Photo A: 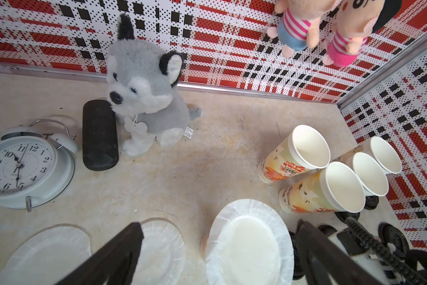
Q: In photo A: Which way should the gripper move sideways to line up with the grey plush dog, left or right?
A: Left.
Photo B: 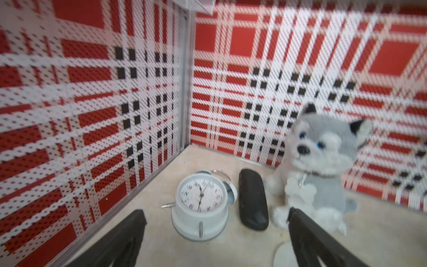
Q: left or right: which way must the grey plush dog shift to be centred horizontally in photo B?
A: Left.
